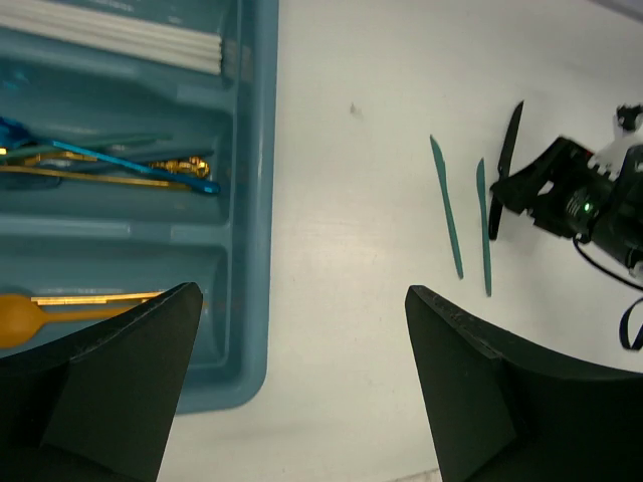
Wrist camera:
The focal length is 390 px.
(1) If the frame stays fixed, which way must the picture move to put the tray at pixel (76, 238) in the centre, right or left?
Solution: Right
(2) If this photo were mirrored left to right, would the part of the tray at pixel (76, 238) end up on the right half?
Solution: Yes
